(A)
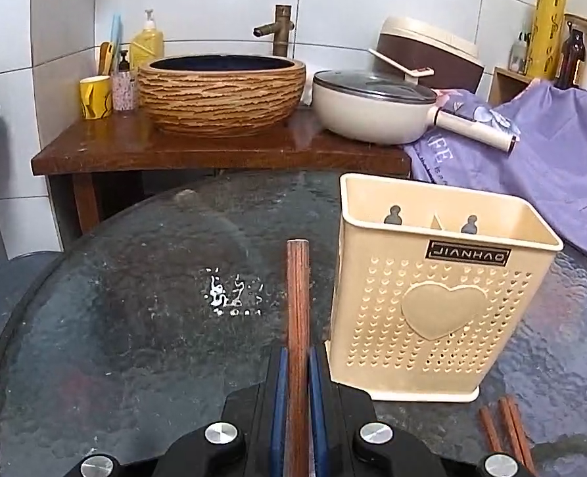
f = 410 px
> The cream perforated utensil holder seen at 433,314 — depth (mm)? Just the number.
246
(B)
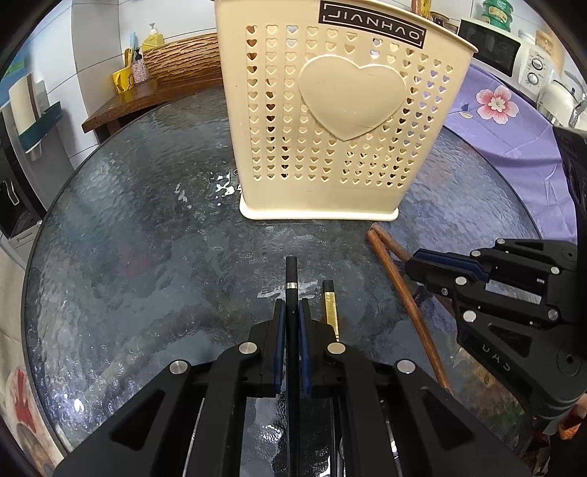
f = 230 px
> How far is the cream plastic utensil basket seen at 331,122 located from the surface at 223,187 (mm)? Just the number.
122
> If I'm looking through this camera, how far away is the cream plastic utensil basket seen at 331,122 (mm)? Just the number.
107
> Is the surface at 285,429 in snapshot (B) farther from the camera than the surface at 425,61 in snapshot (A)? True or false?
false
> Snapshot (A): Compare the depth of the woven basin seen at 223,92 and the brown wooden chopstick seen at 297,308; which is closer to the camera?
brown wooden chopstick
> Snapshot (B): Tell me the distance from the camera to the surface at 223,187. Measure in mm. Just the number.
195
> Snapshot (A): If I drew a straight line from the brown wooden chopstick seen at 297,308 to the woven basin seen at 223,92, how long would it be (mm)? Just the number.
686
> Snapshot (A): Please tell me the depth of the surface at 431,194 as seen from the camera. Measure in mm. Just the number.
274
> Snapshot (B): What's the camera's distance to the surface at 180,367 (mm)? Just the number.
65
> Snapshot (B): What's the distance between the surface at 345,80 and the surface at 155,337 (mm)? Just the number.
180
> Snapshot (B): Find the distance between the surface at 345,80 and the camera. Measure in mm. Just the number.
86
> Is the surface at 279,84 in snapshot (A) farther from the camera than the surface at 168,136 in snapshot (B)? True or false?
true
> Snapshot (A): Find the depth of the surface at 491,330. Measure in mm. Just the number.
253
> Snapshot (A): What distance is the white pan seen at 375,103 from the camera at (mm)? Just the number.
765
